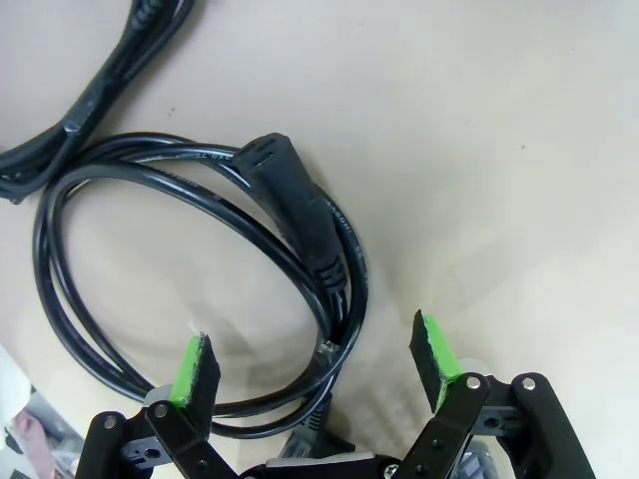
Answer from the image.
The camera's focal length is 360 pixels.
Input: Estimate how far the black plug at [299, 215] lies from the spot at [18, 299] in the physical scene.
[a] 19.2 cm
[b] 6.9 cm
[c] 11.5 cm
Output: a
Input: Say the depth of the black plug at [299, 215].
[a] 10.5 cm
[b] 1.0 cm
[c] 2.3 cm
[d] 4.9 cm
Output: a
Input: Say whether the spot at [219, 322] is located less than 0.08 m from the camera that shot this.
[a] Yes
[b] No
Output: b
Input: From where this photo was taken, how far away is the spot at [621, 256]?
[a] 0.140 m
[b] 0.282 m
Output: a
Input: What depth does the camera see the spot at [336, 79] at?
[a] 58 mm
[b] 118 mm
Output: b
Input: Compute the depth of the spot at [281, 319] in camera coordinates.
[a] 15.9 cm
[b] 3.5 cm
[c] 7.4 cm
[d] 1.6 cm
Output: a
